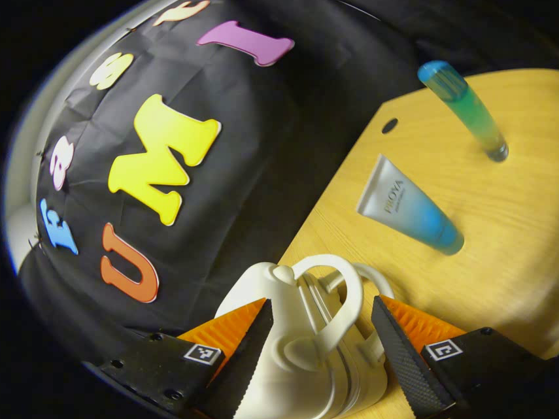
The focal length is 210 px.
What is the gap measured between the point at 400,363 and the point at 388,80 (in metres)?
0.68

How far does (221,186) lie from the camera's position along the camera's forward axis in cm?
51.9

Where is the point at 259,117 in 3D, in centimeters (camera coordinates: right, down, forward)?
(-6.0, -26.3, 48.0)

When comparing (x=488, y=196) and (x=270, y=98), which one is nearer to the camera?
(x=488, y=196)

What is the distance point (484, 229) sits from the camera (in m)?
0.12

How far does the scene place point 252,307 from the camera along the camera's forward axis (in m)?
0.12

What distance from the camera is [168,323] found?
2.021 feet

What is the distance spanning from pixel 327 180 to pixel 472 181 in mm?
391

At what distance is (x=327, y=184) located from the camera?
1.748 feet

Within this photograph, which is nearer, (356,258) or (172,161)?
(356,258)

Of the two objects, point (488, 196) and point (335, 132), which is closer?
point (488, 196)

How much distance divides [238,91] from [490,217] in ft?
1.92

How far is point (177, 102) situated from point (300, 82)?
0.35 m

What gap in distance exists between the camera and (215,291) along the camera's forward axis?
0.59 m

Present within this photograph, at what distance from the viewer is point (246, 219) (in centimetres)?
54.1

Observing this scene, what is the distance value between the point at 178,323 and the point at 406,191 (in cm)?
86.2

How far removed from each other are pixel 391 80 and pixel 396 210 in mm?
589

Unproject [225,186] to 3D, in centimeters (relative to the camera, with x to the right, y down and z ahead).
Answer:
(-14.0, -6.6, 52.0)

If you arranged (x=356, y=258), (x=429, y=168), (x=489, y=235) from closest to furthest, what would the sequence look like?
(x=489, y=235)
(x=429, y=168)
(x=356, y=258)

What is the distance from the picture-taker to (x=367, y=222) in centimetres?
30.5

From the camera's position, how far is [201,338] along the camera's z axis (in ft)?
0.26

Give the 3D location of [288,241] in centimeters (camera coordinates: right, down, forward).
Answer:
(2.3, 9.9, 56.0)

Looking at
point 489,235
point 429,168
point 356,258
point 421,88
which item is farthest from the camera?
point 421,88
